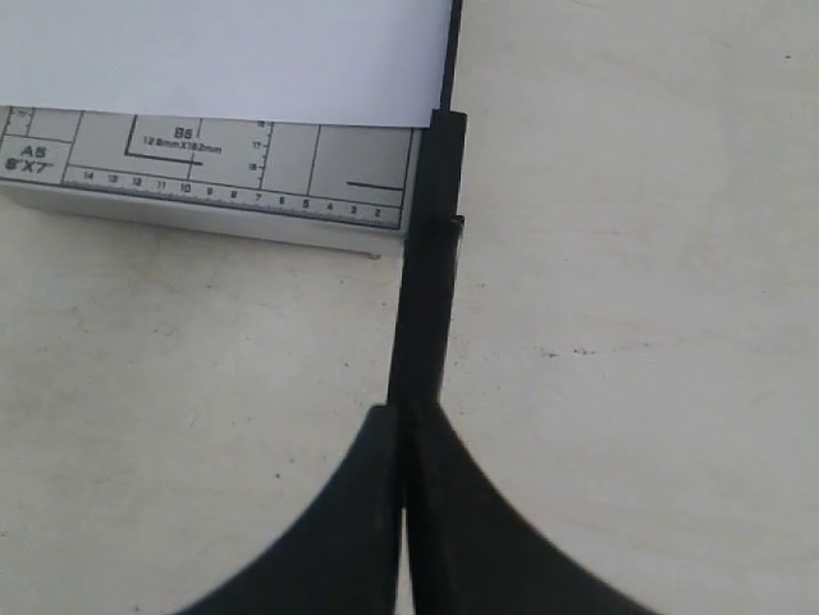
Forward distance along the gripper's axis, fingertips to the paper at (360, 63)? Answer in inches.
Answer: about 7.9 in
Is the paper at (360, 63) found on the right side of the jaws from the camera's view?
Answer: nope
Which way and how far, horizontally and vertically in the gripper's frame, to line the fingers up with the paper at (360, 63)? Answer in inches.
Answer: 0.7 in to the left, then 2.5 in up
